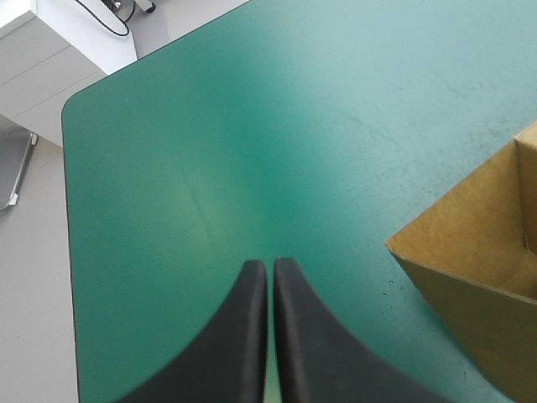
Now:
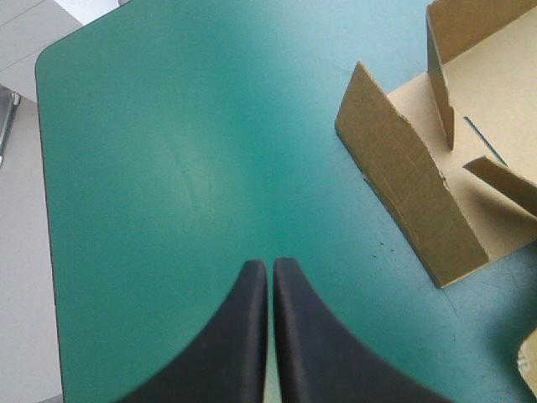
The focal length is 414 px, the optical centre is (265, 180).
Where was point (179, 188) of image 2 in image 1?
[196, 227]
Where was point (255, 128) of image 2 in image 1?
[269, 170]
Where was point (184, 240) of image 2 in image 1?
[200, 278]
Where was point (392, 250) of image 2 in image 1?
[401, 288]
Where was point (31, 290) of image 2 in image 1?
[38, 328]
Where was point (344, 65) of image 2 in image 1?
[352, 113]
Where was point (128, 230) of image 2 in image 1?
[146, 267]
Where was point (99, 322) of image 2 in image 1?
[115, 359]
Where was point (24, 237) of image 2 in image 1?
[34, 274]
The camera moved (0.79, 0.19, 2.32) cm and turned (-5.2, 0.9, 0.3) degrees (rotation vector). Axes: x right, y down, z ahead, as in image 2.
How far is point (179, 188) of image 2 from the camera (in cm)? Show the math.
Same point in image 1: (196, 227)
Lens distortion: small
Corrected for the turn = (196, 227) rotated by (5.2, -0.9, -0.3) degrees = (190, 190)
Disparity in x = 190 − 179 = 11 px
Pixels from centre = 190 − 265 = -75 px
Depth = (focal length × move right − pixels from centre × move ahead) ÷ disparity = (414 × 0.79 − (-75) × 2.32) ÷ 11 = (327.06 − (-174)) ÷ 11 = 501.06 ÷ 11 = 45.6 cm
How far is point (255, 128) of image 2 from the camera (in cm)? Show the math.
Same point in image 1: (269, 170)
Lens distortion: small
Corrected for the turn = (269, 170) rotated by (5.2, -0.9, -0.3) degrees = (262, 132)
Disparity in x = 262 − 255 = 7 px, too small to triangulate
Estimated depth ≈ 45.0 cm
